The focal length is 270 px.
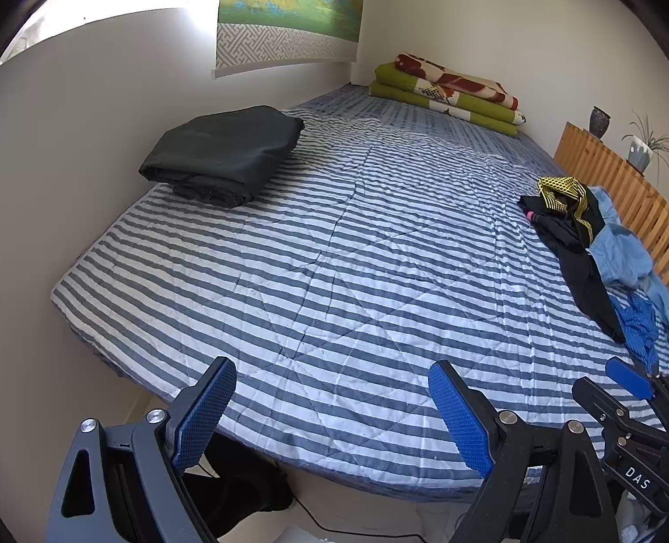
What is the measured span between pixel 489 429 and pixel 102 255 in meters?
0.515

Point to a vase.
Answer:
(598,120)

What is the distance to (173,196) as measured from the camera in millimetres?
450

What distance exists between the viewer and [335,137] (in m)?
0.695

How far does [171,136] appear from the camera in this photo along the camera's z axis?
39.6 cm

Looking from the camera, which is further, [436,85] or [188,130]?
[436,85]

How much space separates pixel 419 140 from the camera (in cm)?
74.5

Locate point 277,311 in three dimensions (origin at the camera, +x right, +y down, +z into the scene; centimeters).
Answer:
(-6.3, 4.5, 29.4)

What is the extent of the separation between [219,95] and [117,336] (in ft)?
2.013

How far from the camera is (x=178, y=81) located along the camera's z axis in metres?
0.398

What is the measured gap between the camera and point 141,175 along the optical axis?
0.426 meters

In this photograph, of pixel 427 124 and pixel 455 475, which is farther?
pixel 427 124

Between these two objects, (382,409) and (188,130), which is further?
(188,130)

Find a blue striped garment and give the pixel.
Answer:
(638, 331)

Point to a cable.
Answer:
[330, 530]

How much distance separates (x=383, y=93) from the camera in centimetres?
125.2

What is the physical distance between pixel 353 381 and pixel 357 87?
1791 millimetres

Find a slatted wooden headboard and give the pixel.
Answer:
(615,179)

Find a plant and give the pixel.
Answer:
(641, 150)

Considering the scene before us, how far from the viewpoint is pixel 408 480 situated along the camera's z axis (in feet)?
0.562

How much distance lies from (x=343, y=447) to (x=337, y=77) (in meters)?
1.702

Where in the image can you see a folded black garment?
(226, 157)

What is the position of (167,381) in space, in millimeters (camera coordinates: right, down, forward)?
(-167, 109, 218)
